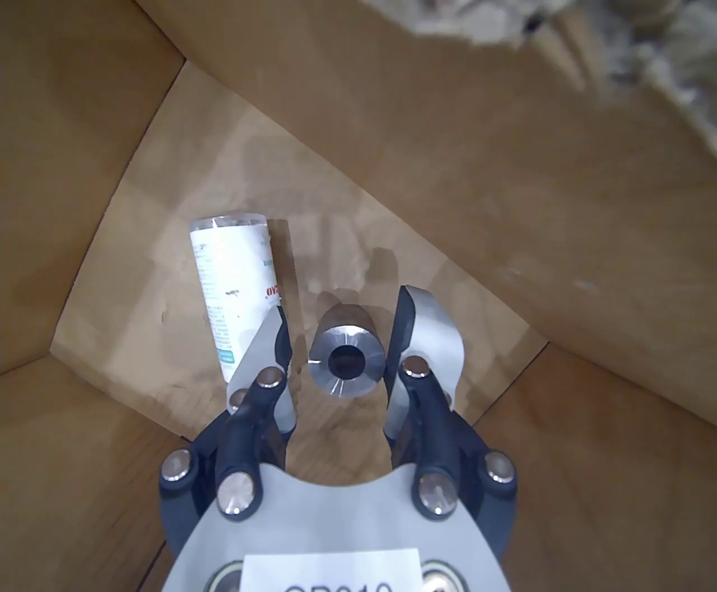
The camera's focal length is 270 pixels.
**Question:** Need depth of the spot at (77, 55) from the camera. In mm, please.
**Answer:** About 92mm.

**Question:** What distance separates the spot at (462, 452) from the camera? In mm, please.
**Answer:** About 74mm.

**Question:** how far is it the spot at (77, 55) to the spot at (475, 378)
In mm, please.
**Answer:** About 269mm.

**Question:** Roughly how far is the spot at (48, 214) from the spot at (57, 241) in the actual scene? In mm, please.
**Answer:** About 22mm.

